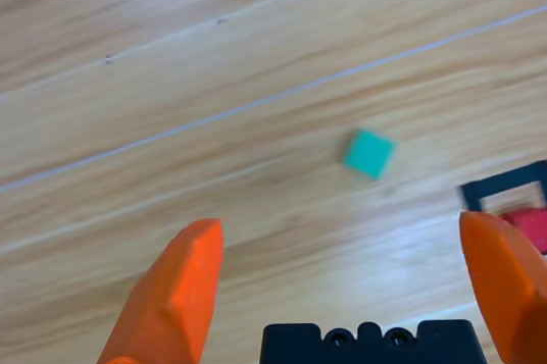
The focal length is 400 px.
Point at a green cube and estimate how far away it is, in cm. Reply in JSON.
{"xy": [371, 149], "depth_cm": 40.0}
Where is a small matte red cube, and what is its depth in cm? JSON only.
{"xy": [537, 222], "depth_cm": 40.0}
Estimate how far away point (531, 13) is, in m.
0.417
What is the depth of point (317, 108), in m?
0.439
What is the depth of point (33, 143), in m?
0.460
